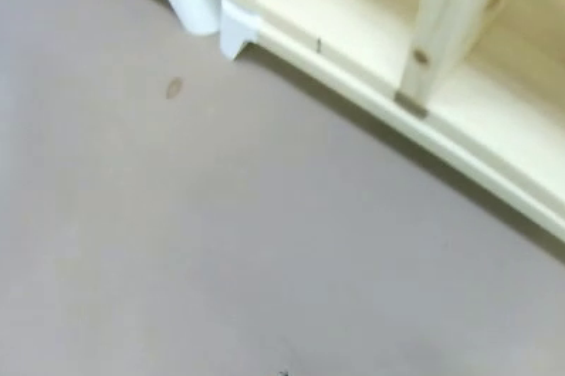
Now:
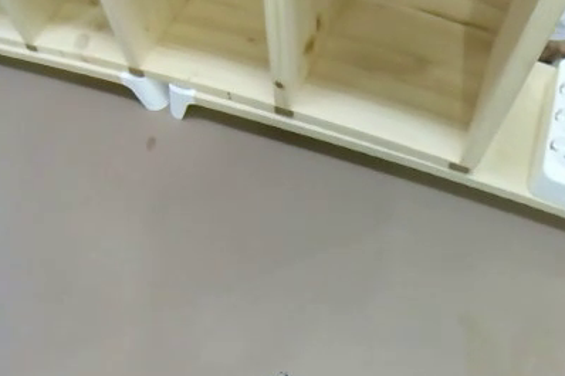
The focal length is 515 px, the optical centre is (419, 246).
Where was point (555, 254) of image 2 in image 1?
out of view
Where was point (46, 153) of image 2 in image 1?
[25, 63]
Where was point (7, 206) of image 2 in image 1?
out of view
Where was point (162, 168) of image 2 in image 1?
[180, 134]
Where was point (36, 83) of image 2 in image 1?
out of view
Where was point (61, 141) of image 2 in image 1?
[50, 49]
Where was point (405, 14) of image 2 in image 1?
out of view
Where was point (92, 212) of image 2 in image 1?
[59, 178]
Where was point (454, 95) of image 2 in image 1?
out of view
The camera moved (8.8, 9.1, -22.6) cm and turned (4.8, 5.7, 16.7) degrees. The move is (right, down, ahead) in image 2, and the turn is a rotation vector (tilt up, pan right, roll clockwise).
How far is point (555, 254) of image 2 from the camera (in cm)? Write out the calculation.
Match in image 1: out of view, so can't triangulate
Depth ~ 56.8 cm
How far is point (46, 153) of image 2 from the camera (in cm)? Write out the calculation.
Match in image 1: (25, 63)
Lens distortion: too large to triangulate
Depth ~ 50.2 cm
